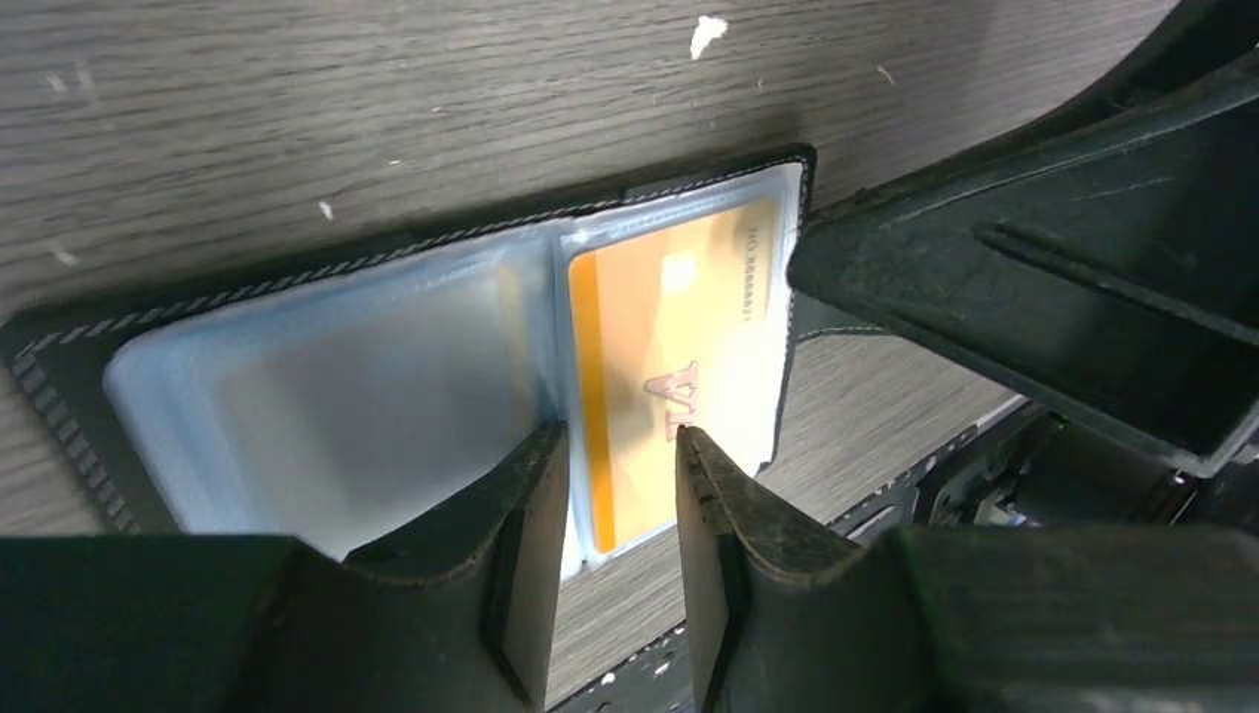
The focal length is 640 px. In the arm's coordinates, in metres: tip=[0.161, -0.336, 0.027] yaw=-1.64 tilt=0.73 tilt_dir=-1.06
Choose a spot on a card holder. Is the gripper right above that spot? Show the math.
Card holder: pixel (290, 394)
Where the gripper would land: (615, 435)
Offset right in the image ≈ -0.062 m
Offset up in the image ≈ 0.032 m
Image right, in the arm's axes = (cos(yaw), sin(yaw)) = (cos(-1.64), sin(-1.64)) = (-0.069, -0.998)
Image up, in the arm's axes = (-sin(yaw), cos(yaw)) = (0.998, -0.069)
Move = offset right × image right + offset up × image up = -0.062 × (-0.069, -0.998) + 0.032 × (0.998, -0.069) = (0.036, 0.060) m
Target = tip + move = (0.161, -0.336) + (0.036, 0.060) = (0.197, -0.276) m
Distance to move = √(0.036² + 0.060²) = 0.070 m
Lined up (within 0.02 m)? 0.070 ≥ 0.02, so no
